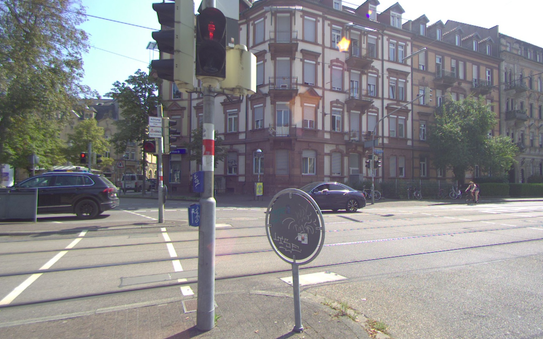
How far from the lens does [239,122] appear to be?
26594 mm

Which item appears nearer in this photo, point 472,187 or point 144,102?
point 472,187

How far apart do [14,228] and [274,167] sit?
17.6 metres

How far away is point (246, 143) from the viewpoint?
26.0m

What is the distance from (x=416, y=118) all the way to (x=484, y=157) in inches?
299

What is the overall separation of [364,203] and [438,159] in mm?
16375

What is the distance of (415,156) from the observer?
29999 millimetres

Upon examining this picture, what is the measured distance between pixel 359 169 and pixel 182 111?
1804cm

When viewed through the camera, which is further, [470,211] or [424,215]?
[470,211]

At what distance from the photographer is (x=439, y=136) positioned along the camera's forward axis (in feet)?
90.0

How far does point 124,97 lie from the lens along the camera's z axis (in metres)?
26.2

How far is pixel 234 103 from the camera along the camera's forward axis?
2939 mm

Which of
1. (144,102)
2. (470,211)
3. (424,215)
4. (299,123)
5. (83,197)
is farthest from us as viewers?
(144,102)

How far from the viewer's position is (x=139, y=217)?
11.8 metres

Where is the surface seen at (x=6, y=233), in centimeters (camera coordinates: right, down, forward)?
(-690, 159, 775)

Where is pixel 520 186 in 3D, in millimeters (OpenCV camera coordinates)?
(24109, 1548, 28030)

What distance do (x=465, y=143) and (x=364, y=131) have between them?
29.4 ft

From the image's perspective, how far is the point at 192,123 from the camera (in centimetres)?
2924

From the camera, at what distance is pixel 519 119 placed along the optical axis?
118 ft

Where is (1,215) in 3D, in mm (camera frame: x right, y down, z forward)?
(-7895, 1283, 8733)

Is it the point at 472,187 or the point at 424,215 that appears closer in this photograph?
the point at 424,215

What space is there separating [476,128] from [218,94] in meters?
29.0

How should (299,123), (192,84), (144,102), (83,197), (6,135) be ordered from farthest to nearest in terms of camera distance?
(144,102) > (299,123) > (6,135) > (83,197) > (192,84)
